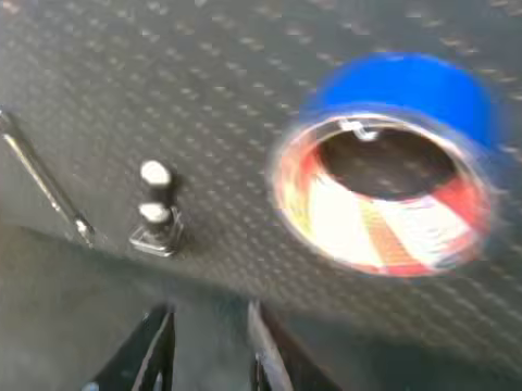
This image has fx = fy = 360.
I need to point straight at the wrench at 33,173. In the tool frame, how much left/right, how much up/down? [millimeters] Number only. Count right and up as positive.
[-225, -106]
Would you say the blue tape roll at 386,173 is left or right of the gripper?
right
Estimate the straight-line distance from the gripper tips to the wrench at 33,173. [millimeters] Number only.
407
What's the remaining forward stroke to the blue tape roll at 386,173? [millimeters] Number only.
105
